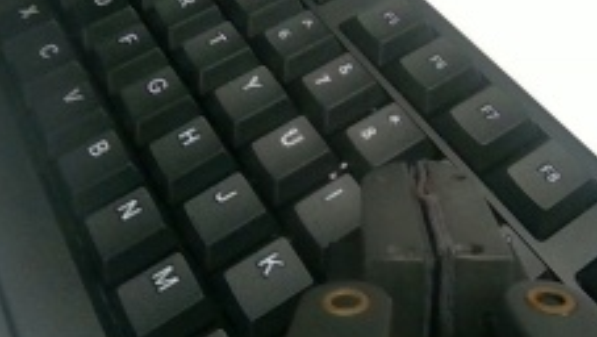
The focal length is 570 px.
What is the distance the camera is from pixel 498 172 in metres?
0.117

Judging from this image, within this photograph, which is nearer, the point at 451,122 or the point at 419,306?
the point at 419,306

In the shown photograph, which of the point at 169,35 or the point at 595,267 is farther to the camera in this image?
the point at 169,35

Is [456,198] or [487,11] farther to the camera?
[487,11]

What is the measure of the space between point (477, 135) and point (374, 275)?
0.059 metres

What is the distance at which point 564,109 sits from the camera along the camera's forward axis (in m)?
0.150

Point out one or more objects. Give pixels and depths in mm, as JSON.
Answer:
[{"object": "keys", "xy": [174, 85], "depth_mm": 143}]

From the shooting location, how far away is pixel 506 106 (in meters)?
0.124

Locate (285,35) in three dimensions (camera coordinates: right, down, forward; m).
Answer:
(-0.003, -0.034, 0.147)

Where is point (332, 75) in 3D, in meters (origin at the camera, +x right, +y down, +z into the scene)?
(0.008, -0.022, 0.137)

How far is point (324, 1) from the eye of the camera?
15.6 cm

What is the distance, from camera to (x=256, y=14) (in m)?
0.152

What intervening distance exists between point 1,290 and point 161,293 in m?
0.036

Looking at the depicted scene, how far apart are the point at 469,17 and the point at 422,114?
0.190ft

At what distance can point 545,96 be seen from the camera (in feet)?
0.502

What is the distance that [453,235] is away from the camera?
77mm

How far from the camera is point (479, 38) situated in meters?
0.167

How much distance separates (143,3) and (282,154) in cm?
6.8
